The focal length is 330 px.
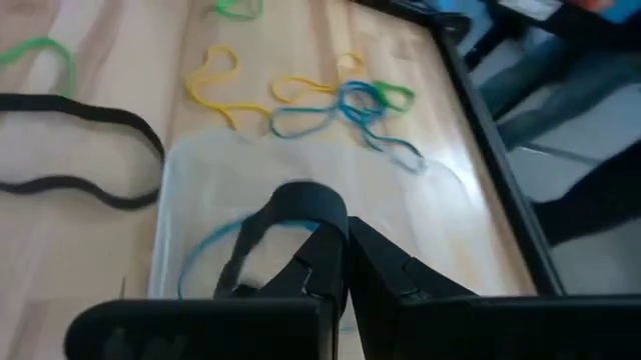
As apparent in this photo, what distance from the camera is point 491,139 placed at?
397 millimetres

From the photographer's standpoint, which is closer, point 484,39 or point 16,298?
point 16,298

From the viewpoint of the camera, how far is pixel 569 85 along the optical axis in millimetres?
1401

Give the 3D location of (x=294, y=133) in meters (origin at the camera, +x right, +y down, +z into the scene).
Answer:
(-0.021, -0.043, 0.305)

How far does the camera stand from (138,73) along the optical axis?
0.272 metres

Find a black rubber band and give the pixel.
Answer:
(295, 204)

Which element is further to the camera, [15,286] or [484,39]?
[484,39]

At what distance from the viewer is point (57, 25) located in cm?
26.5

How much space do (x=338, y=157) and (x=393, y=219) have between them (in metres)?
0.077

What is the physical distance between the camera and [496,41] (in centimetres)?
155.0

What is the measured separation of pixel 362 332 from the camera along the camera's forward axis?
3.42 inches

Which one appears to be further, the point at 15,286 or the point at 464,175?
the point at 464,175

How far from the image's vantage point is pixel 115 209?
0.213 m

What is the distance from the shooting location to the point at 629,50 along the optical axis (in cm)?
115.1

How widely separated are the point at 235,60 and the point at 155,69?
0.250 ft

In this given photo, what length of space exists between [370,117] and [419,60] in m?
0.170

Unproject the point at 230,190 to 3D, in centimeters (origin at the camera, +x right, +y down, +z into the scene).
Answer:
(-6.7, 0.8, 25.1)

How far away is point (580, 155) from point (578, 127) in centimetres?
36.5
